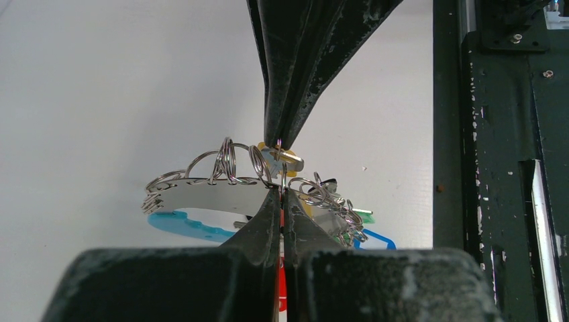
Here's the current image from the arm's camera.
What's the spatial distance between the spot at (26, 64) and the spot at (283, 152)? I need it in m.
0.511
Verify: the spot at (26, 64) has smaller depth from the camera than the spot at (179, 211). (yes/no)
No
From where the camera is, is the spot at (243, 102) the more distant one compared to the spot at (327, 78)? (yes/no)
Yes
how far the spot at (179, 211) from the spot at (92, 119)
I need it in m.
0.284
